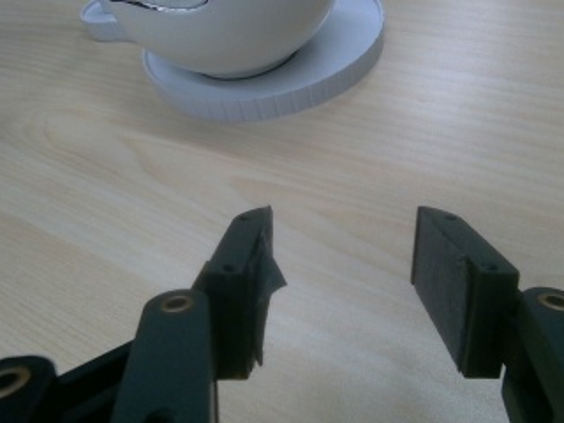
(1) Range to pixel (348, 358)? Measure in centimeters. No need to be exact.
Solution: I'd say 14cm.
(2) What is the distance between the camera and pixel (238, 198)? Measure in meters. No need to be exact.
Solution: I'd estimate 0.19m.
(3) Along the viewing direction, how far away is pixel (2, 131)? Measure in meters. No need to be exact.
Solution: Depth: 0.27m.
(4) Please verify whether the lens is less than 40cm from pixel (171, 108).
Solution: yes
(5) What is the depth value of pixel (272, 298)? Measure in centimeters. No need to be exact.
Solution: That's 16cm.
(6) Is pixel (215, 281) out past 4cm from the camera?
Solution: yes
